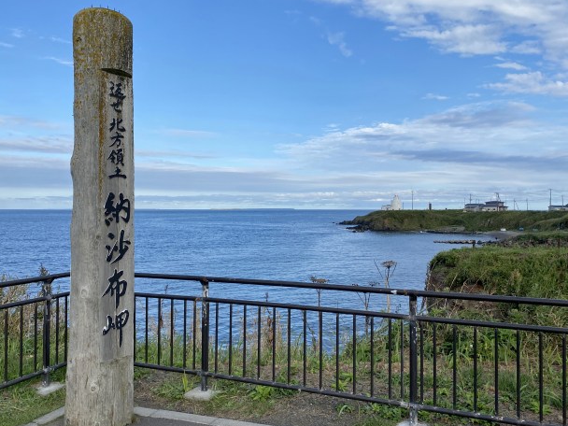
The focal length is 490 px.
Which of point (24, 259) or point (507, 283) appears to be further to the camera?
point (24, 259)

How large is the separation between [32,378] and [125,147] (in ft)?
10.1

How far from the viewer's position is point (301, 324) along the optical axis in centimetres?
1573

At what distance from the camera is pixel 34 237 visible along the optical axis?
7933cm

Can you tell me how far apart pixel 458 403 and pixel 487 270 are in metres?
6.85

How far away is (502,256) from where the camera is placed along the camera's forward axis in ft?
38.5

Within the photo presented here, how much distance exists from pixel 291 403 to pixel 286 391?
249 mm

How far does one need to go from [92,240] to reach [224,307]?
51.5ft

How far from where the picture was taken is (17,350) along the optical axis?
7055 mm

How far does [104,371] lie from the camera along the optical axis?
4.25m

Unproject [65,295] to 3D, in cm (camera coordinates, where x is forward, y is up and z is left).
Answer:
(550, -91, 241)

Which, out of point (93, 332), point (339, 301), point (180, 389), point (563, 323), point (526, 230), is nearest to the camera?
point (93, 332)

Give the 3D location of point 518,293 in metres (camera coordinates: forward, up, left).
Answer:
(10.39, -1.73, -5.02)

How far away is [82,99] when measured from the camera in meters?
4.26

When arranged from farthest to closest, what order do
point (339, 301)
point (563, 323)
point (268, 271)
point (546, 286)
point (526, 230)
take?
1. point (526, 230)
2. point (268, 271)
3. point (339, 301)
4. point (546, 286)
5. point (563, 323)

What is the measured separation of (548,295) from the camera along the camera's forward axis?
9892mm

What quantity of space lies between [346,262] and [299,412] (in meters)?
37.6

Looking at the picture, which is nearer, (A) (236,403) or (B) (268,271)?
(A) (236,403)

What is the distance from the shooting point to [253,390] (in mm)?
5149

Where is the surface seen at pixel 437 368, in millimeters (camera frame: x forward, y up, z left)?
(6275, -2002, -1978)

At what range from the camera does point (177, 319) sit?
1700 centimetres

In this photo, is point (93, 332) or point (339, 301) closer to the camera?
point (93, 332)

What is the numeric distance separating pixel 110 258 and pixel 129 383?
1.15m
